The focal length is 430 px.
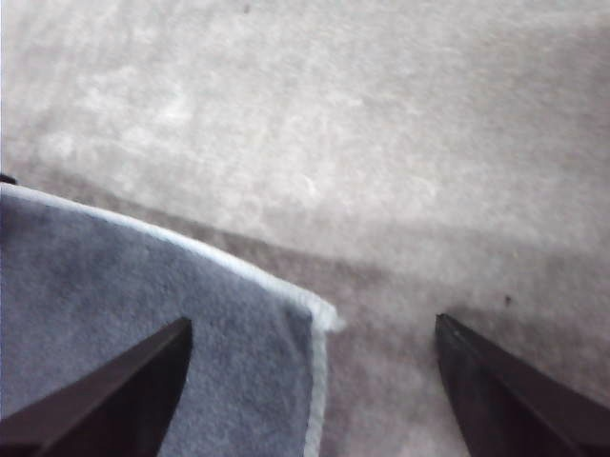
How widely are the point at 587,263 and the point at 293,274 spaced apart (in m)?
0.090

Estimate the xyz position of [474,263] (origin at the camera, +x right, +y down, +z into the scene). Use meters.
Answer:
(0.047, 0.011, 0.126)

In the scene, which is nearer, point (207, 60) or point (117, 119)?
point (207, 60)

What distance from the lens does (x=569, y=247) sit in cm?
11.6

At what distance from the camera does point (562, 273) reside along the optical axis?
0.115m

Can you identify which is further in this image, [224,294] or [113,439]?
[224,294]

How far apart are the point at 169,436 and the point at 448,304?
0.383ft

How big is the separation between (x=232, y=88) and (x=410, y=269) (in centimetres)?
11.8

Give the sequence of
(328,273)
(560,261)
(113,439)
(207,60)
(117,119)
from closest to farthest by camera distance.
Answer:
(113,439), (560,261), (328,273), (207,60), (117,119)

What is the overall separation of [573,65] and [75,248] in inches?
8.92

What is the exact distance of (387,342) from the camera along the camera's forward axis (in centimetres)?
13.3

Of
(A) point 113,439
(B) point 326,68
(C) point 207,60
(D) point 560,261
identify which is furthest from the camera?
(C) point 207,60

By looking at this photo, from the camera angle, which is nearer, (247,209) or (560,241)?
(560,241)

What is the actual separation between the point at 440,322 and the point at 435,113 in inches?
2.70

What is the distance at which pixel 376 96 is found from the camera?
0.157m

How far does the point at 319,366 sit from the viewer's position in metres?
0.141

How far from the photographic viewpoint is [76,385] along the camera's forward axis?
0.086 metres

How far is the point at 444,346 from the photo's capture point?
0.382 ft

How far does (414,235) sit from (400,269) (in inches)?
0.46

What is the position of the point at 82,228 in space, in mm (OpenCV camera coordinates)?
(-118, 1, 222)

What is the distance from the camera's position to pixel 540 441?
0.077 metres

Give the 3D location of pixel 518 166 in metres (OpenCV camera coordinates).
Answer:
(0.060, -0.018, 0.127)

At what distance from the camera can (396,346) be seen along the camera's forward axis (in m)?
0.131
